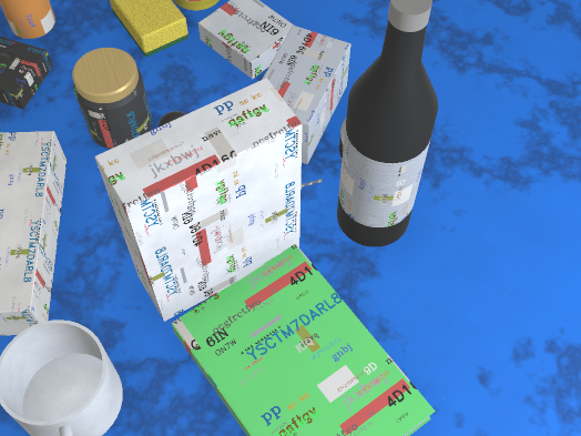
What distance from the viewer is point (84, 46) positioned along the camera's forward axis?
94.6cm

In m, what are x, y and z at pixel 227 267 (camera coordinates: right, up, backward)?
(-0.059, -0.047, -0.751)

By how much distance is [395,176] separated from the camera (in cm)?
69.8

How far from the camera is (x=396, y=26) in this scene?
0.576 m

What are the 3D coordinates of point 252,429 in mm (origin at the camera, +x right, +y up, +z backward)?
(-33, -184, -688)

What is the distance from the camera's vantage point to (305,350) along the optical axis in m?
0.725

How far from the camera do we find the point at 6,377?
2.229 ft

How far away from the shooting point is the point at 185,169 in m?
0.605

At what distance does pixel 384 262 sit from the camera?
799 millimetres

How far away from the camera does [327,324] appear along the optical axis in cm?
73.8

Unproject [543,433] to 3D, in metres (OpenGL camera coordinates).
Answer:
(0.230, -0.195, -0.710)

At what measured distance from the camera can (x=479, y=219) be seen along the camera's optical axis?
825 mm
